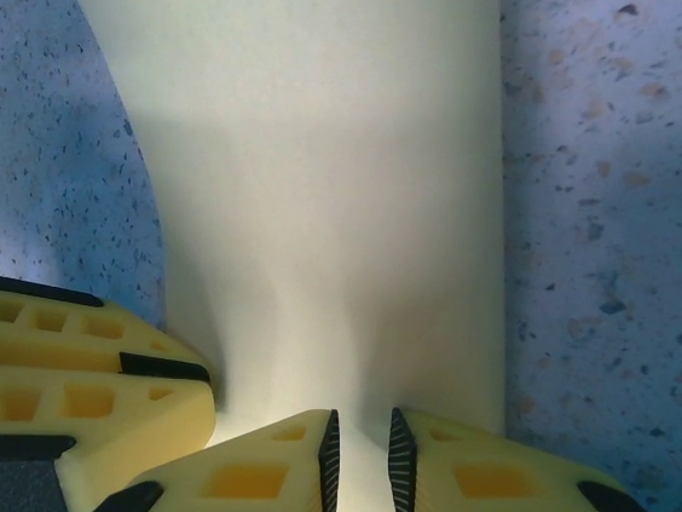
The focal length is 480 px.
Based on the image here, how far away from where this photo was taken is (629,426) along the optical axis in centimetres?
7.0

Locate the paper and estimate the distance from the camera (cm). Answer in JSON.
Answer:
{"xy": [335, 144], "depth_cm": 9.3}

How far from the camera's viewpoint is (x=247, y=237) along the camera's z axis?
0.11m

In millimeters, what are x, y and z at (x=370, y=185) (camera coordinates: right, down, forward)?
(6, -13, 90)

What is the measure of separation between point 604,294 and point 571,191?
0.65 inches

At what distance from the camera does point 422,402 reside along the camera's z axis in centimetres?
9.0

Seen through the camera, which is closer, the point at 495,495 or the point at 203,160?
the point at 495,495

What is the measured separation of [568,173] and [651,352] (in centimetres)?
2.9

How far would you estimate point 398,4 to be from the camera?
81 mm

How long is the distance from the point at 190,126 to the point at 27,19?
3.76 inches

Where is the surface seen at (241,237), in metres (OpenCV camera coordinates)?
(-0.023, -0.004, 0.112)

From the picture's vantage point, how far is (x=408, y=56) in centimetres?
8.1

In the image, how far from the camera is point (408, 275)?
0.286ft

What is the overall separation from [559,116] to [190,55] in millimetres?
86

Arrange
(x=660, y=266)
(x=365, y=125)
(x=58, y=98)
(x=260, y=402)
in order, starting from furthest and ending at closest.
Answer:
(x=58, y=98) > (x=260, y=402) > (x=365, y=125) > (x=660, y=266)

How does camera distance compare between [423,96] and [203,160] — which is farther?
[203,160]

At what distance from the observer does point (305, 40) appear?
0.09m

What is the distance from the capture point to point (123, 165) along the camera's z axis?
0.458 feet
